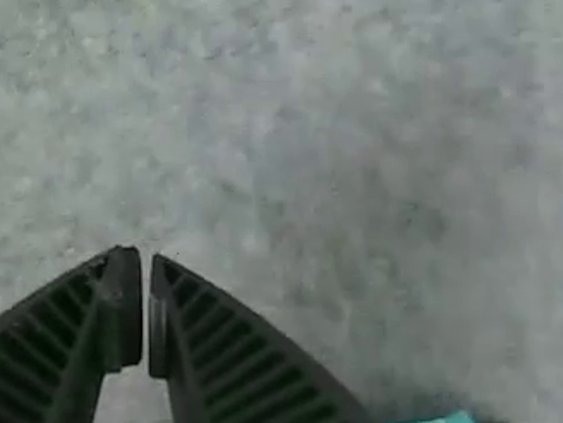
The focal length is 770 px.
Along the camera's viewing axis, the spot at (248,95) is 12 inches out.
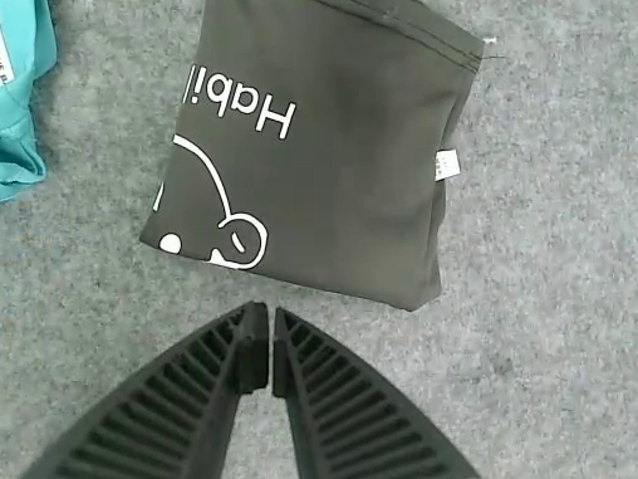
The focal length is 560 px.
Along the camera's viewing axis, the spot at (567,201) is 14 inches out.
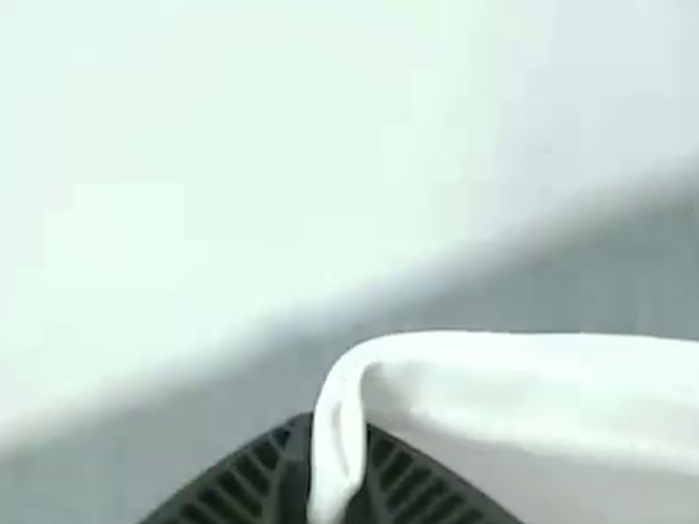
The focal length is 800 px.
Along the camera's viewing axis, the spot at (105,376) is 25 inches out.
